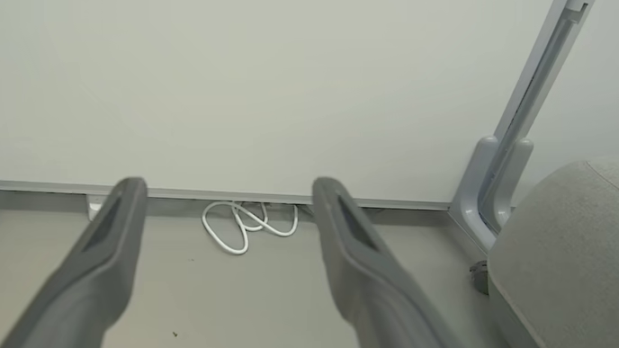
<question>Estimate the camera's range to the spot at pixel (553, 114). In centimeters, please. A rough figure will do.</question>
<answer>Approximately 92 centimeters.</answer>
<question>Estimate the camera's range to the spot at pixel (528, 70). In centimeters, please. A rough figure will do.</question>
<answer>Approximately 85 centimeters.</answer>
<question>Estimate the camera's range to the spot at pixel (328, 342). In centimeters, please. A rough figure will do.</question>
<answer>Approximately 70 centimeters.</answer>
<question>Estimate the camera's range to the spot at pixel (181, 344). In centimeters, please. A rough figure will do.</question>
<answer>Approximately 64 centimeters.</answer>
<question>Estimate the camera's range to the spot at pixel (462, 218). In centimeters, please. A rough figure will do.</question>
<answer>Approximately 97 centimeters.</answer>
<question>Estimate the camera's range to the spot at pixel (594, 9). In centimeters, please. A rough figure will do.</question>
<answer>Approximately 81 centimeters.</answer>
